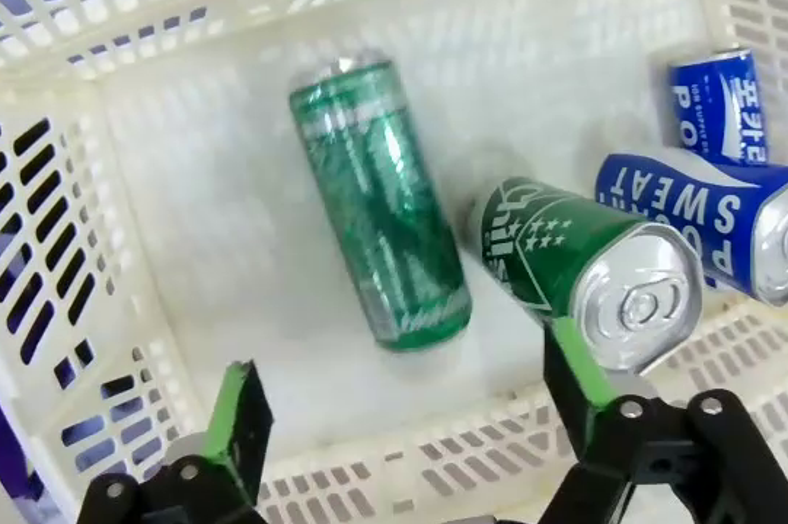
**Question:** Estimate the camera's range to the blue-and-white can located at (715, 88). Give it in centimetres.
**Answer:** Depth: 22.9 centimetres.

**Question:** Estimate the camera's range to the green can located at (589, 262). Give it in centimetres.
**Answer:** Depth: 16.2 centimetres.

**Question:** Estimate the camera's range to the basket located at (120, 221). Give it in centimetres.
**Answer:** Depth: 24.8 centimetres.

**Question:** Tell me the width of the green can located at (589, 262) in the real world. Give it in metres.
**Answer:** 0.047 metres or so.

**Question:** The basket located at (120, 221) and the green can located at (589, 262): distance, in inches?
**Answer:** My estimate is 8.7 inches.

